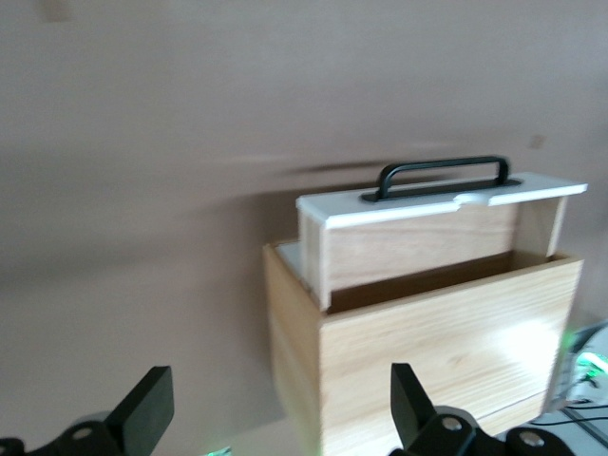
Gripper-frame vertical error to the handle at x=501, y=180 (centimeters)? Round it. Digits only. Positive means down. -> -10
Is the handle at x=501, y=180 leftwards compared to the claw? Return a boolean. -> False
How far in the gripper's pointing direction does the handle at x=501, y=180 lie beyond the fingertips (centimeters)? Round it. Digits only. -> 26
